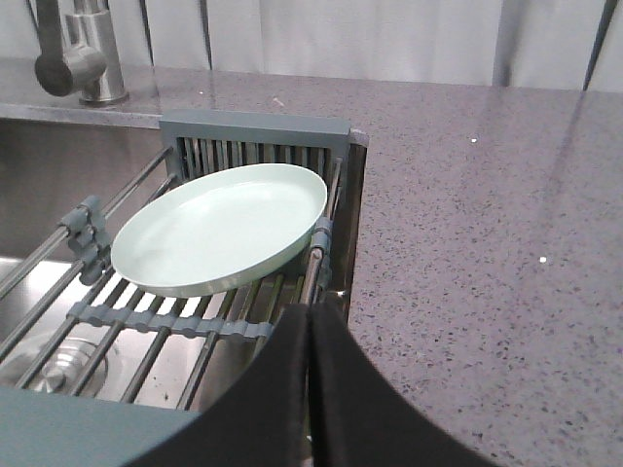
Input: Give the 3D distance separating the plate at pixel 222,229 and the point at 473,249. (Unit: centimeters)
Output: 21.2 centimeters.
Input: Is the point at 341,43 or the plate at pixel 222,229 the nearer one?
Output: The plate at pixel 222,229.
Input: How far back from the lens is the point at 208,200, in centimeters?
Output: 45.7 centimeters.
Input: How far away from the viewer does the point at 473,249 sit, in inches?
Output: 11.4 inches.
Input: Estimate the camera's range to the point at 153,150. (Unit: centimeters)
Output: 51.8 centimeters.
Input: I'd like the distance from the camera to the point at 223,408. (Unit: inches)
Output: 2.8 inches.
